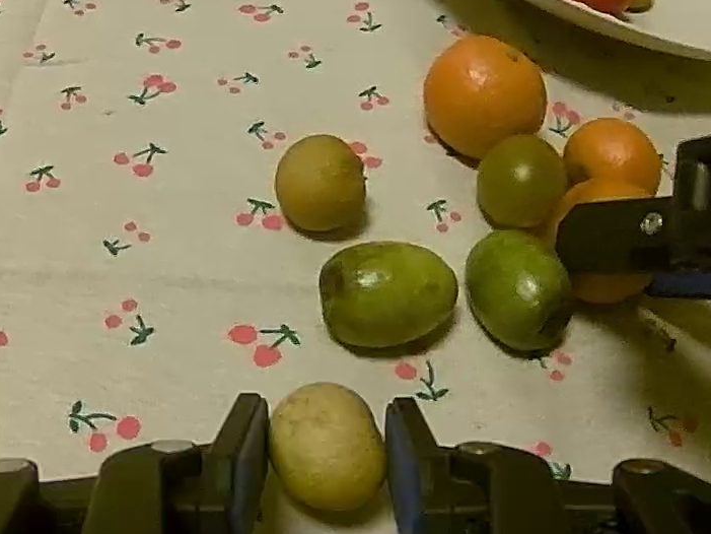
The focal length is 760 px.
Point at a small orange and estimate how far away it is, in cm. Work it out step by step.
Pixel: (481, 86)
Edge pixels: (426, 120), (536, 66)
Size in pixels = sqrt((536 - 426)^2 + (120 - 66)^2) = 123 px
True size ≈ 4.0 cm
Depth = focal length * true size / size in pixels = 760 * 4.0 / 123 = 24.7 cm
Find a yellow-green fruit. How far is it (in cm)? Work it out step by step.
Pixel: (317, 174)
Edge pixels: (320, 135), (320, 231)
Size in pixels = 231 - 135 = 96 px
True size ≈ 2.7 cm
Depth = focal length * true size / size in pixels = 760 * 2.7 / 96 = 21.4 cm
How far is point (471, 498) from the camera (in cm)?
10.0
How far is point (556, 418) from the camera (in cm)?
18.3
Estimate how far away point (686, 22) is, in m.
0.316
